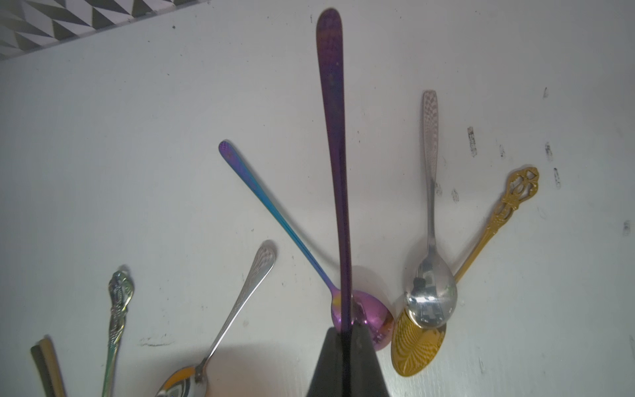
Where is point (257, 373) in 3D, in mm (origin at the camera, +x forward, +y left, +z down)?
(191, 65, 133)

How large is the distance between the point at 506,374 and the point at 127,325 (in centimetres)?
32.9

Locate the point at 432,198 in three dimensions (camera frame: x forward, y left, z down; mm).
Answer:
(178, -80, -7)

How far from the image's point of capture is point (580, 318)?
0.160 metres

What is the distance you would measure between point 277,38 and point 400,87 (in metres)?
0.123

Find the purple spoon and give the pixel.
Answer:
[331, 137]

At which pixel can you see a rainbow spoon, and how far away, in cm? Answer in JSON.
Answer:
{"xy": [268, 203], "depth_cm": 19.5}

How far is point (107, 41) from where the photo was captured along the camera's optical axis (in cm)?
23.7

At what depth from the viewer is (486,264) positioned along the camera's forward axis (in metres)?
0.171

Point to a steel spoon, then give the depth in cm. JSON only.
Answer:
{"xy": [431, 292], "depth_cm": 17.3}

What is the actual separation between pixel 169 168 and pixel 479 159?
0.277m

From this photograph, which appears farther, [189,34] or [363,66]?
[189,34]

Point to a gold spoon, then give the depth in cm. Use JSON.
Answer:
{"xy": [494, 219], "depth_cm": 17.0}

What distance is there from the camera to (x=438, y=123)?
0.181 meters

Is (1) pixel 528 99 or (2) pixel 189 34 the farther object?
(2) pixel 189 34

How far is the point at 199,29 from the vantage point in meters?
0.222

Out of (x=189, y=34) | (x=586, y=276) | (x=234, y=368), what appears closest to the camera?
(x=586, y=276)

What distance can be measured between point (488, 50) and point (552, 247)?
15.2 centimetres

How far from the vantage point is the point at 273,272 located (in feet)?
0.637

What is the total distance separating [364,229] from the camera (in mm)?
185

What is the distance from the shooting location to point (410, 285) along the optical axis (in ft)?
0.581
